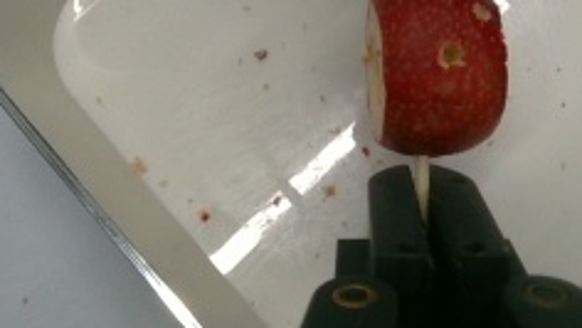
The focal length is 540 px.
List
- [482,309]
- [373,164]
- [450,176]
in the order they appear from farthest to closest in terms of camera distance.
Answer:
[373,164] → [450,176] → [482,309]

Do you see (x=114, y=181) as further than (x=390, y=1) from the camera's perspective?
Yes

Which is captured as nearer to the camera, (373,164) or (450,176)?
(450,176)

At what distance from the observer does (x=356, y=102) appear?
12.3 cm

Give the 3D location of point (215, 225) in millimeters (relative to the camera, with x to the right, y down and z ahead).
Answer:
(-16, 13, 119)

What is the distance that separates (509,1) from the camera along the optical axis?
12.7 centimetres

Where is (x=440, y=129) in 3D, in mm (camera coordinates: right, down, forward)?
(23, -5, 82)

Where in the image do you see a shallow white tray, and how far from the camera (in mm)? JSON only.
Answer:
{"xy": [23, 70], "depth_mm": 121}

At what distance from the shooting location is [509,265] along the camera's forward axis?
2.90 inches

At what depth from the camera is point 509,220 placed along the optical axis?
114 millimetres

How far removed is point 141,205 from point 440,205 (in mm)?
63

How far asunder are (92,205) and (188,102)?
0.03m

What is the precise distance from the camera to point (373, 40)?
87 millimetres

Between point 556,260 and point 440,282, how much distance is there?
4.7 centimetres

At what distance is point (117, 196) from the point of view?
4.45 inches

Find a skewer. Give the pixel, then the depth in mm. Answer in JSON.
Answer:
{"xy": [420, 178], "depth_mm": 93}

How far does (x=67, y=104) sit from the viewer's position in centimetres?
12.6

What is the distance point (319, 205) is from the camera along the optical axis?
118 millimetres
